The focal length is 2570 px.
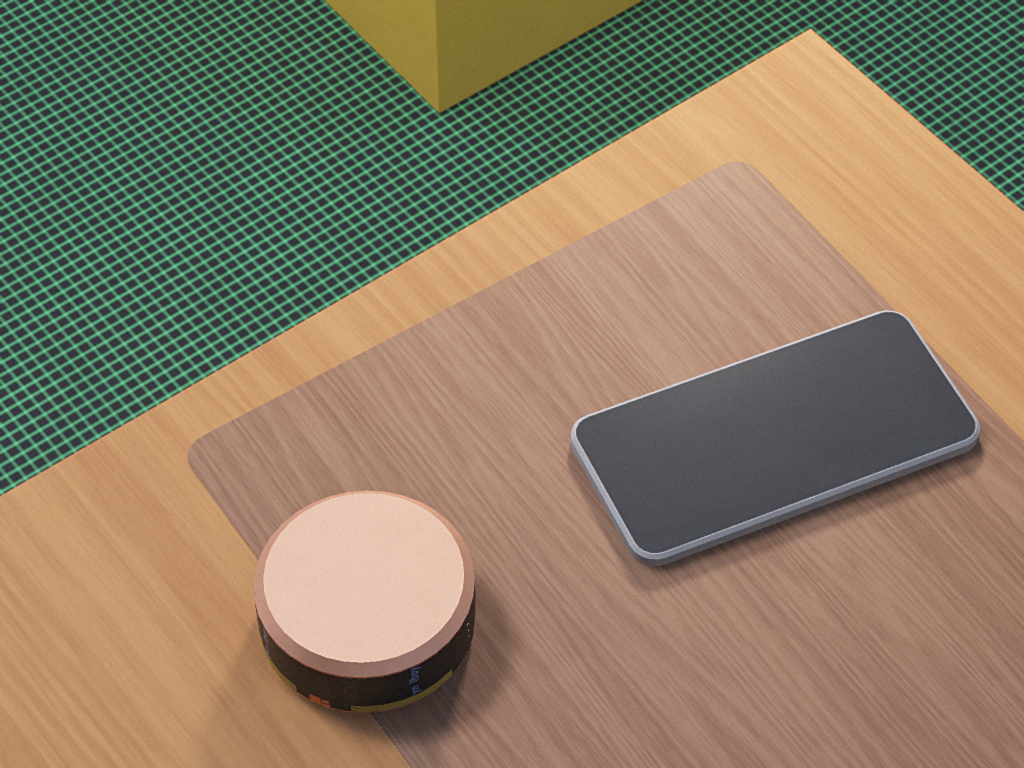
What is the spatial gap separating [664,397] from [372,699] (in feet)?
0.617

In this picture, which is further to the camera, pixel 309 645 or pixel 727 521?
pixel 727 521

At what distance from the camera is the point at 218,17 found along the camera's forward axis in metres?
2.452

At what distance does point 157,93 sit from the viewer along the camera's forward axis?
239.2 centimetres

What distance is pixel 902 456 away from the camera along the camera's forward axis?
1.054m

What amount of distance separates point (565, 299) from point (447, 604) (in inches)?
7.36

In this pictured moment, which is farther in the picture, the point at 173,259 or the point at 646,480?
the point at 173,259

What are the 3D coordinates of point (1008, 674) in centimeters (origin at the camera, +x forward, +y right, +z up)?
(100.1, 19.3, -11.3)

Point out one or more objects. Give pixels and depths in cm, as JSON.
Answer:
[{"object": "can", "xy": [365, 601], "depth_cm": 98.0}]

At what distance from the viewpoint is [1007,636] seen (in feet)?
3.318

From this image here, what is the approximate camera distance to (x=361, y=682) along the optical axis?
3.175 feet

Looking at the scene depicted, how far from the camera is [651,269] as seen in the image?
1.124 m

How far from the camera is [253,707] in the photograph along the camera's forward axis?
0.993 m

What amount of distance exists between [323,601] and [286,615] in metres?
0.015

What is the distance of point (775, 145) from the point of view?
1169mm

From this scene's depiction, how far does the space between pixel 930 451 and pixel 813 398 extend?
0.053m

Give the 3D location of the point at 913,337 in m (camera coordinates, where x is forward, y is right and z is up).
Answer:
(1.091, 0.170, 0.020)
